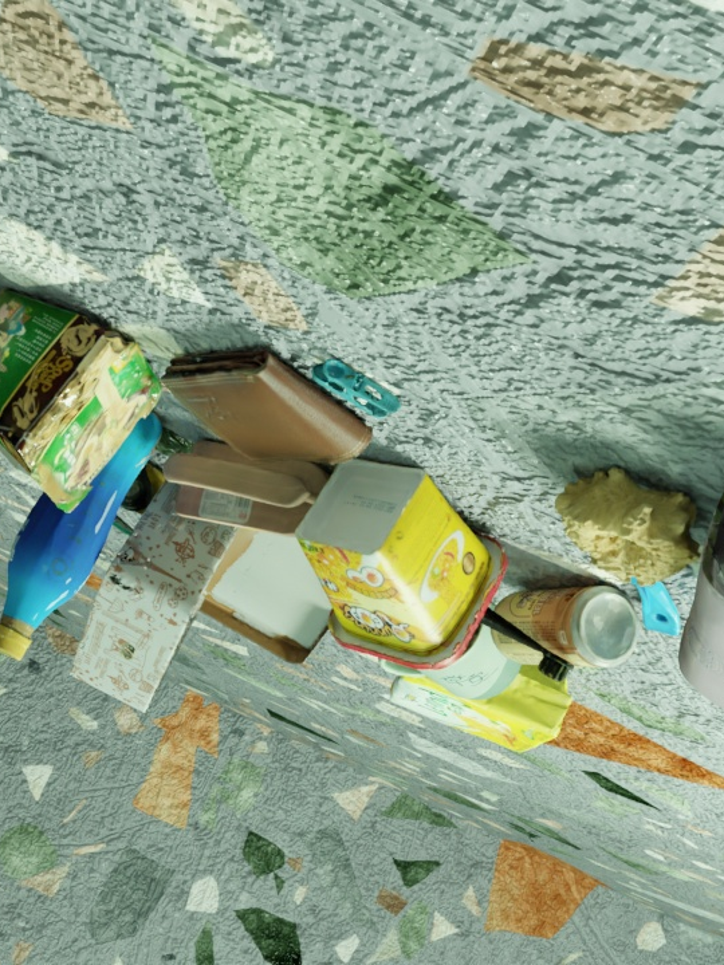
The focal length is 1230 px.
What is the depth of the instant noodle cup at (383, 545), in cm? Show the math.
Edges: (334, 467), (479, 613)
Physical span across the line of sight ~ 14.5 cm
Apparent span = sqrt((479 - 334)**2 + (613 - 467)**2) = 206 px
Depth = focal length * physical span / apparent span = 1230 * 14.5 / 206 = 86.6 cm
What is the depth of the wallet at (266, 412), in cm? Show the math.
Edges: (187, 355), (337, 463)
Physical span across the line of sight ~ 12.2 cm
Apparent span = sqrt((337 - 187)**2 + (463 - 355)**2) = 185 px
Depth = focal length * physical span / apparent span = 1230 * 12.2 / 185 = 81.1 cm
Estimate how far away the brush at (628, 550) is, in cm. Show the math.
Edges: (561, 492), (680, 632)
Physical span across the line of sight ~ 11.6 cm
Apparent span = sqrt((680 - 561)**2 + (632 - 492)**2) = 184 px
Depth = focal length * physical span / apparent span = 1230 * 11.6 / 184 = 77.5 cm
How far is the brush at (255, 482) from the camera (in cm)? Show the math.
Edges: (164, 470), (313, 500)
Physical span across the line of sight ~ 11.6 cm
Apparent span = sqrt((313 - 164)**2 + (500 - 470)**2) = 152 px
Depth = focal length * physical span / apparent span = 1230 * 11.6 / 152 = 93.9 cm
